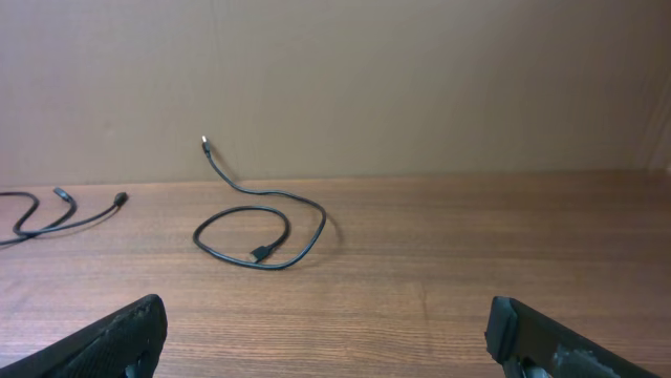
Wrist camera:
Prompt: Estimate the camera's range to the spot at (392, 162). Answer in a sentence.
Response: The spot at (392, 162) appears at a camera distance of 622 mm.

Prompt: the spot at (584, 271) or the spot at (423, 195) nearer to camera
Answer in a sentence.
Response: Of the spot at (584, 271) and the spot at (423, 195), nearest the camera position is the spot at (584, 271).

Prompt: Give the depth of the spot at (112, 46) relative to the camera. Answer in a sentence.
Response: The spot at (112, 46) has a depth from the camera of 559 mm.

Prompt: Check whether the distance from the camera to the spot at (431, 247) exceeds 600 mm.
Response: No.

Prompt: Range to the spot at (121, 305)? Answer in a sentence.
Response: The spot at (121, 305) lies at roughly 364 mm from the camera.

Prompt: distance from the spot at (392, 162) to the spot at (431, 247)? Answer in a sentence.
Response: The distance from the spot at (392, 162) to the spot at (431, 247) is 232 mm.

